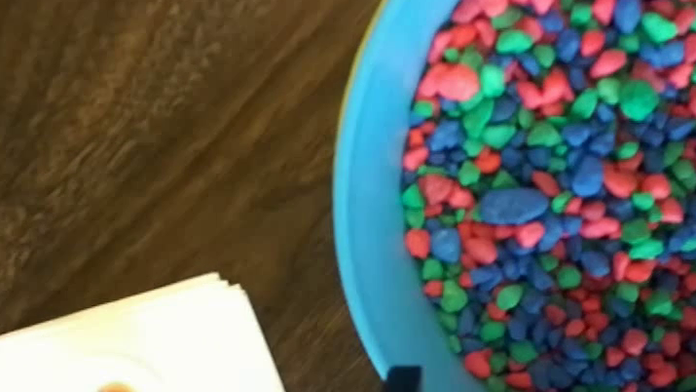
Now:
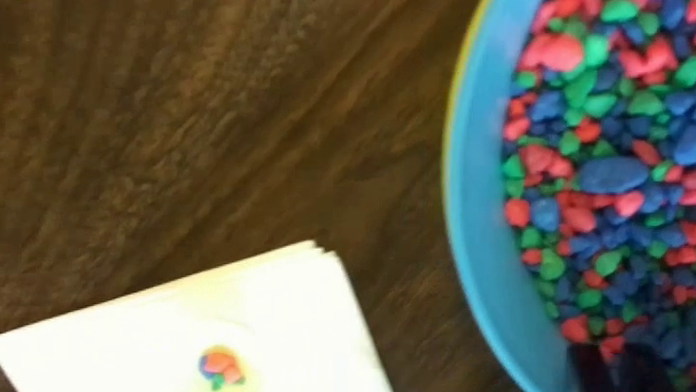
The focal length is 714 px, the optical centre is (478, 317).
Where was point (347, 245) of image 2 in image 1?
[253, 278]
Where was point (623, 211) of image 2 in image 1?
[525, 242]
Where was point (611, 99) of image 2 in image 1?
[510, 130]
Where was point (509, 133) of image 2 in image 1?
[408, 162]
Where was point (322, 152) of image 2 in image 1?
[227, 183]
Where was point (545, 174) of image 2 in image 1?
[445, 204]
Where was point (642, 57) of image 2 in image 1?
[539, 88]
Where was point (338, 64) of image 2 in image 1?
[243, 95]
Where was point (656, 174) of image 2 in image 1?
[556, 205]
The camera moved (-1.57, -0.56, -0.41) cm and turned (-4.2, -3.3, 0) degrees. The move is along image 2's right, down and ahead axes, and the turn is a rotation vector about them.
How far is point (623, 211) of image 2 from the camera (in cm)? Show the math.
In image 1: (525, 242)
Lens distortion: small
Without the rotation = (525, 242) rotated by (4.2, 3.3, 0) degrees = (567, 188)
Shift in x = 567 − 623 = -56 px
Pixels from centre = 567 − 478 = 89 px
Depth = (focal length × move right − pixels from centre × move ahead) / shift = (714 × (-1.57) − 89 × (-0.41)) / (-56) = (-1120.98 − (-36.49)) / (-56) = -1084.49 / (-56) = 19.4 cm
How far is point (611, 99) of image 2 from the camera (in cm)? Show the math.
In image 1: (510, 130)
Lens distortion: small
Without the rotation = (510, 130) rotated by (4.2, 3.3, 0) degrees = (553, 72)
Shift in x = 553 − 611 = -58 px
Pixels from centre = 553 − 478 = 75 px
Depth = (focal length × move right − pixels from centre × move ahead) / shift = (714 × (-1.57) − 75 × (-0.41)) / (-58) = (-1120.98 − (-30.75)) / (-58) = -1090.23 / (-58) = 18.8 cm
